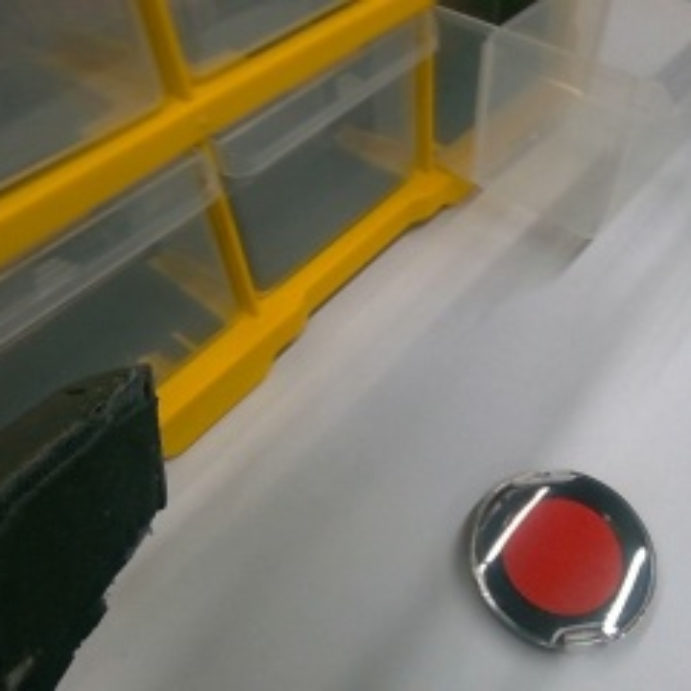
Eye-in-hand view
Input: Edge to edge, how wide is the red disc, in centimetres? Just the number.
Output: 3.8
